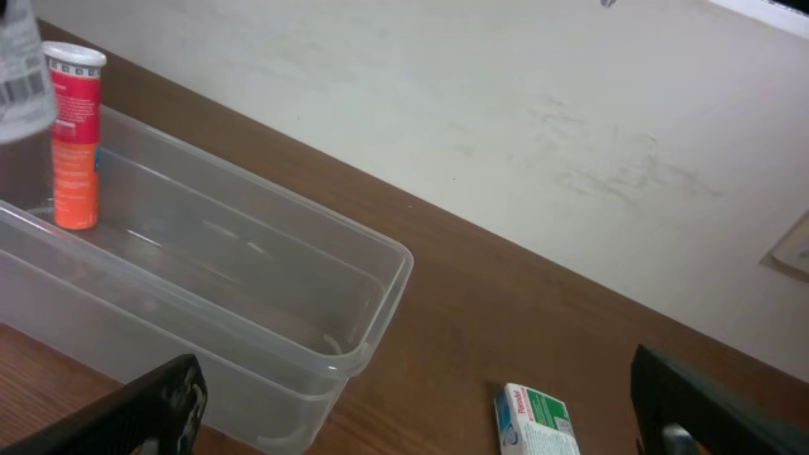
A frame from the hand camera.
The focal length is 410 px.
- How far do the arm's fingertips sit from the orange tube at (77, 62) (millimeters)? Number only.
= 313
